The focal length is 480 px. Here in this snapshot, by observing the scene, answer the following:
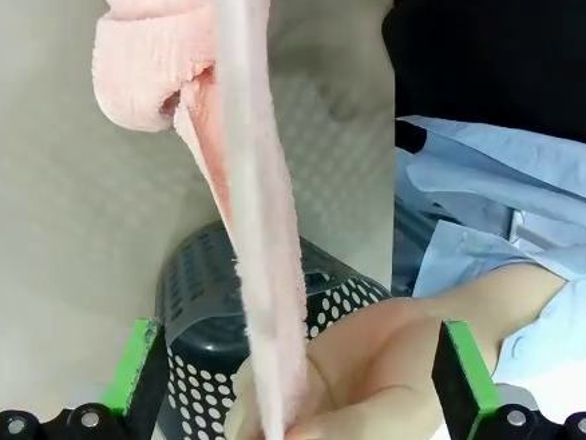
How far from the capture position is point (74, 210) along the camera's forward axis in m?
0.48

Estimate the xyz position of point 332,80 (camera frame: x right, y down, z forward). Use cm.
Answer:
(4.5, -15.8, 53.3)

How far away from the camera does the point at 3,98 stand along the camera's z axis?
0.42 metres

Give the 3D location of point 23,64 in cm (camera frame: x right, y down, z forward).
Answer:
(-27.0, -15.3, 41.5)

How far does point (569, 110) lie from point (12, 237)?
576 millimetres

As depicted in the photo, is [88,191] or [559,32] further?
[88,191]

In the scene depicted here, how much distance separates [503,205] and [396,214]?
0.20 meters

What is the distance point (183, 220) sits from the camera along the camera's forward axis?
0.53m

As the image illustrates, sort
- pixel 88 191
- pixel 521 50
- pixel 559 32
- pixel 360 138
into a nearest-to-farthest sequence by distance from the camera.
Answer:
pixel 559 32
pixel 521 50
pixel 88 191
pixel 360 138

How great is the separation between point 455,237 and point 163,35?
27.2 centimetres

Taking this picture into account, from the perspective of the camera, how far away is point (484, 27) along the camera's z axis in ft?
1.42

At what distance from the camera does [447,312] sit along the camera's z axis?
0.26 m

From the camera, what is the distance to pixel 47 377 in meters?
0.53

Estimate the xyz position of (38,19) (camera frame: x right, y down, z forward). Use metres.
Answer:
(-0.253, -0.196, 0.405)

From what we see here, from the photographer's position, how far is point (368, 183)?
23.36 inches

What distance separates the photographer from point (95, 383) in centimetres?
55.8

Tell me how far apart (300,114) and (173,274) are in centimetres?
22.5

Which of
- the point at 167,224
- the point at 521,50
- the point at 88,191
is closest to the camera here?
the point at 521,50

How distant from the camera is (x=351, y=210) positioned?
597 millimetres

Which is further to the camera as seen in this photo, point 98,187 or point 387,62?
point 387,62

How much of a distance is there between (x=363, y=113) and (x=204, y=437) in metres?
0.40

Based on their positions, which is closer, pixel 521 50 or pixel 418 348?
pixel 418 348

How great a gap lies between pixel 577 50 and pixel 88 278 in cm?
54.9
